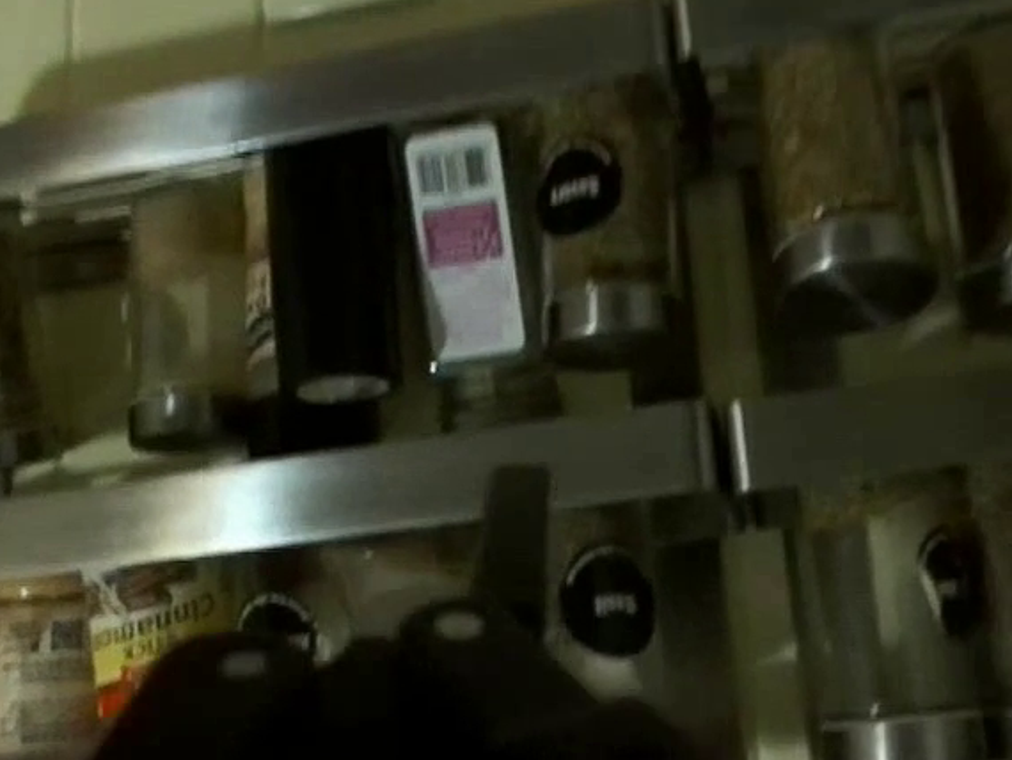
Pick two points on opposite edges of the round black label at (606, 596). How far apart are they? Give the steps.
Real size ≈ 2.9 cm
Edges: (606, 546), (606, 656)
Size in pixels = 656 - 546 = 110 px
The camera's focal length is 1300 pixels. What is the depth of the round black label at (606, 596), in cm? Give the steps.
Distance from the camera = focal length × real size / size in pixels = 1300 × 2.9 / 110 = 34.3 cm
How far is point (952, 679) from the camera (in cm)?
34.0
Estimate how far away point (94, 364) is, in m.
0.488
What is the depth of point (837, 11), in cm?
36.6
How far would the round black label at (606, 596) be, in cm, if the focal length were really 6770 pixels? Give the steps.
Distance from the camera = focal length × real size / size in pixels = 6770 × 2.9 / 110 = 178.5 cm
